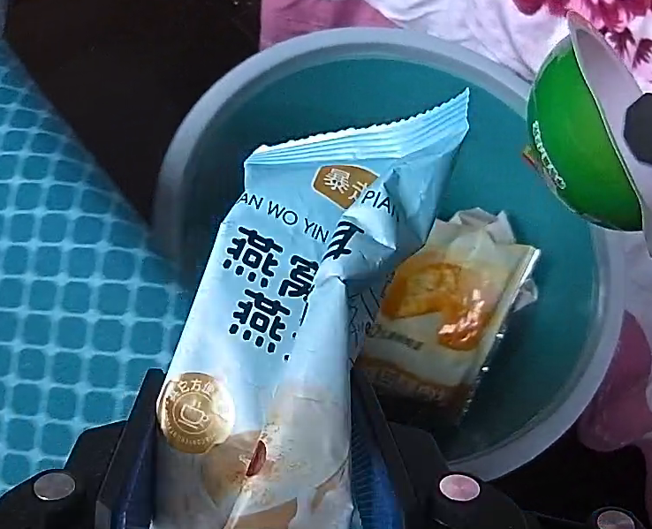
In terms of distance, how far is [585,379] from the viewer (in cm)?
23.2

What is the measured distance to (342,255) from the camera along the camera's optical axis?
10.1 centimetres

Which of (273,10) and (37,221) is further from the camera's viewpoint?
(273,10)

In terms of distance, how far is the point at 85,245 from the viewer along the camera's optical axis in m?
0.163

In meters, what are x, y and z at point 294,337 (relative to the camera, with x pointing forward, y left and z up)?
(0.099, 0.006, -0.013)

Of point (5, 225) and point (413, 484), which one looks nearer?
point (413, 484)

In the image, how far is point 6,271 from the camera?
0.157 m

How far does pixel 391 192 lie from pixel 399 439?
0.047 metres

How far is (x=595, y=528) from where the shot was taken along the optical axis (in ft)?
0.226

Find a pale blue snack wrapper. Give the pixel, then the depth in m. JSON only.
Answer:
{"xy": [292, 297], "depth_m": 0.100}

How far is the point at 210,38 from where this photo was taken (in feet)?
2.689

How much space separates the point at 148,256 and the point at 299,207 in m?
0.080

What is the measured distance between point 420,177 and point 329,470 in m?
0.059

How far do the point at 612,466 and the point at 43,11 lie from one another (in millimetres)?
1153

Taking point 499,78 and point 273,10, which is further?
point 273,10

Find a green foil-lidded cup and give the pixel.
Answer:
(584, 155)

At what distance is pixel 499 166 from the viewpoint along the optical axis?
12.75 inches

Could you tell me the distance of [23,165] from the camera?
168 millimetres

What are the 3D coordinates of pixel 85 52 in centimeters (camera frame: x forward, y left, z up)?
(78.7, 39.0, 35.4)
